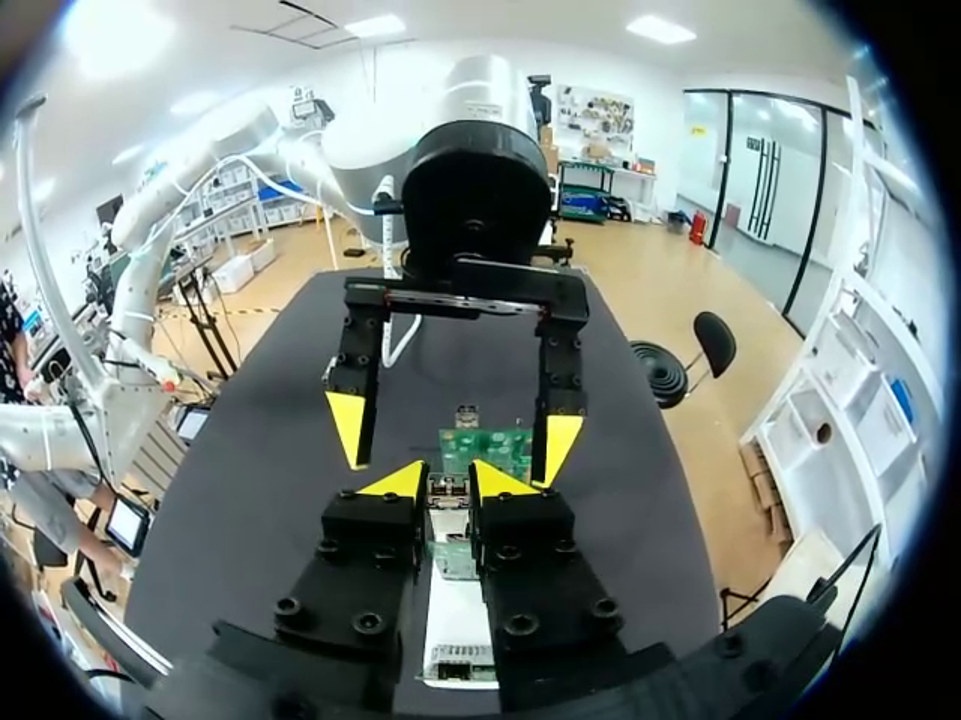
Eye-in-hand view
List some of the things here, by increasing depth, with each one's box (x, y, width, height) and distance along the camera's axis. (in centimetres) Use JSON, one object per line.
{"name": "green circuit board", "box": [440, 428, 93, 54], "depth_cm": 21.0}
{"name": "black stool", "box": [631, 312, 106, 98], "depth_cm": 94.0}
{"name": "white shelf rack", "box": [180, 165, 123, 90], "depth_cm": 237.0}
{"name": "white storage bin", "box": [213, 255, 42, 37], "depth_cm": 245.1}
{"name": "white storage bin", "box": [249, 238, 27, 34], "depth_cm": 280.1}
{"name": "red fire extinguisher", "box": [689, 212, 18, 34], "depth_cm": 298.3}
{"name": "pegboard", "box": [556, 86, 79, 73], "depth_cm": 300.3}
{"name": "cardboard box", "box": [584, 142, 26, 17], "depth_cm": 326.1}

